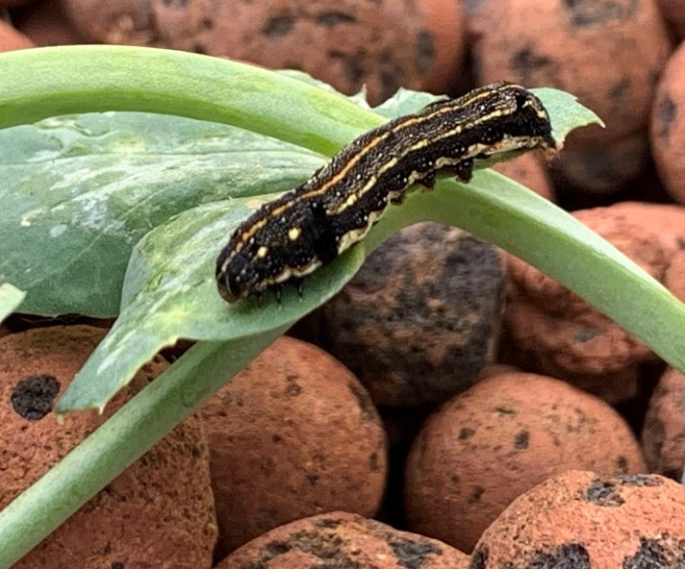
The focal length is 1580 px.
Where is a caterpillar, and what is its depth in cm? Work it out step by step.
Location: (375, 185)
Opposite edges: (216, 277), (534, 95)
Size in the image = √((534 − 216)² + (277 − 95)²) = 366 px
Real size ≈ 1.9 cm
Distance from the camera = focal length × real size / size in the image = 1580 × 1.9 / 366 = 8.2 cm
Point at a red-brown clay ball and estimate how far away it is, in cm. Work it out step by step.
Location: (507, 452)
Opposite edges: (405, 492), (613, 409)
Size in the image = √((613 − 405)² + (492 − 409)²) = 224 px
Real size ≈ 1.4 cm
Distance from the camera = focal length × real size / size in the image = 1580 × 1.4 / 224 = 9.9 cm
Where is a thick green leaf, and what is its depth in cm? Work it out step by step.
Location: (189, 299)
Opposite edges: (56, 408), (359, 247)
Size in the image = √((359 − 56)² + (408 − 247)²) = 343 px
Real size ≈ 1.6 cm
Distance from the camera = focal length × real size / size in the image = 1580 × 1.6 / 343 = 7.4 cm
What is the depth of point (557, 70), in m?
0.125
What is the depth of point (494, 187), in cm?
8.6
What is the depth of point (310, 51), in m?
0.118
